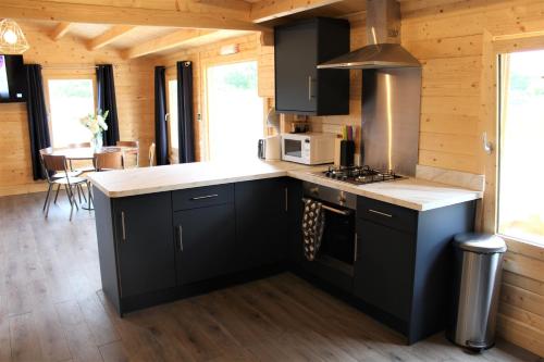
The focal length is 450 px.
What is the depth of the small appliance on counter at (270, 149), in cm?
398.4
